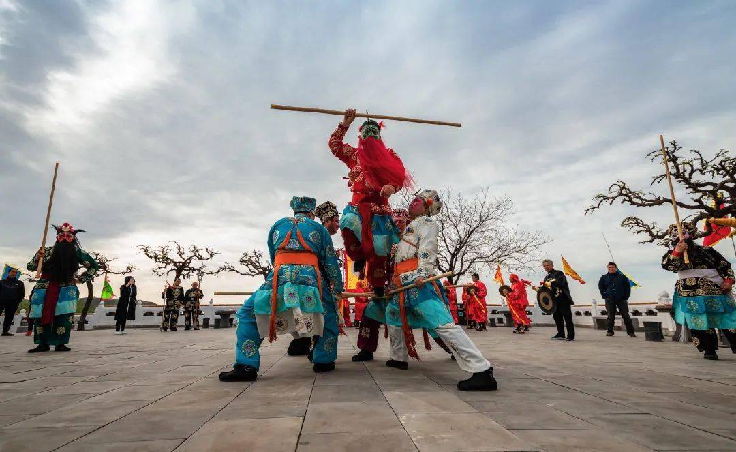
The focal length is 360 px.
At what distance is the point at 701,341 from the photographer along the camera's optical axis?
4305 millimetres

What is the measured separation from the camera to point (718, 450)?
1328 millimetres

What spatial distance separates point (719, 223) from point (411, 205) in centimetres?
271

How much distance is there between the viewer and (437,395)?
7.13 feet

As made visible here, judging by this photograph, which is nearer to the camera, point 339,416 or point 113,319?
point 339,416

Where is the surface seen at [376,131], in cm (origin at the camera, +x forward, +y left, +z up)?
(378, -9, 101)

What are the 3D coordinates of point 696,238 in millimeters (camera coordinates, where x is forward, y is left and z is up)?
(5195, -4794, -179)

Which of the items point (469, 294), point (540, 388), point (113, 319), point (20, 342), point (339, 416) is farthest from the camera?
point (113, 319)

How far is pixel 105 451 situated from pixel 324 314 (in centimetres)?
205

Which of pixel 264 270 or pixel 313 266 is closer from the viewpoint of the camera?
pixel 313 266

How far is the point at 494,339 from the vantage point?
739cm

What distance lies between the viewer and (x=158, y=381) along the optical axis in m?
2.70

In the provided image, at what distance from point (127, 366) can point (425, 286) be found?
3.09 m

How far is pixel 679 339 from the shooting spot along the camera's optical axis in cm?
670

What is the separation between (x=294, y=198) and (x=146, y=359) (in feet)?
8.72

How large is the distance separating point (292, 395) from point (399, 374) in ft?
3.54

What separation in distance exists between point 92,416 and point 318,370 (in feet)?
5.42

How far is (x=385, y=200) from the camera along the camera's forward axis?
3775 millimetres

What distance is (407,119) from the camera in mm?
3531

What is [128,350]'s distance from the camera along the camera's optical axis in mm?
5227

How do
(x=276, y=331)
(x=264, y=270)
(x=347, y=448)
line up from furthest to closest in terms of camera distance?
(x=264, y=270)
(x=276, y=331)
(x=347, y=448)

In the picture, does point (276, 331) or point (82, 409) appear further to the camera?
point (276, 331)

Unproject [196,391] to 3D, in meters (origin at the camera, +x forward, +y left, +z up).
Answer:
(2.30, 1.11, -1.07)
